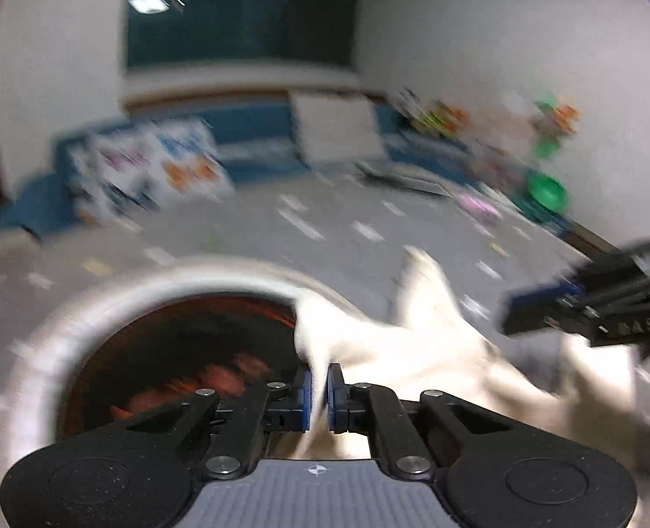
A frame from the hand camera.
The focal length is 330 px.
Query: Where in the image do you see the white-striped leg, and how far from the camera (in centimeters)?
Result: white-striped leg not found
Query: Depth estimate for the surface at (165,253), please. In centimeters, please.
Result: 32.7 cm
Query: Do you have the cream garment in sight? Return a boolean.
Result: true
